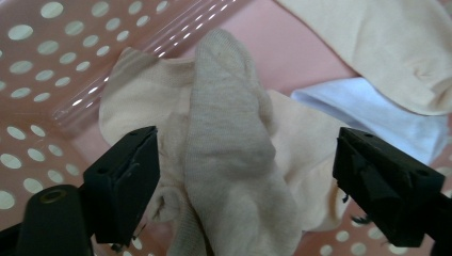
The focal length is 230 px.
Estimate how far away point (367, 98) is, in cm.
17.1
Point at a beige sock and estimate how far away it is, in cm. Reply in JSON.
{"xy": [229, 155], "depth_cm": 10.9}
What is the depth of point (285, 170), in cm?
15.2
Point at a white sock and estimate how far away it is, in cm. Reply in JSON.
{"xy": [372, 109], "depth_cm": 16.4}
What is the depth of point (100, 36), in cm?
12.6
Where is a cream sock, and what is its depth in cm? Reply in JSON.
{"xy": [133, 101], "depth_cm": 15.5}
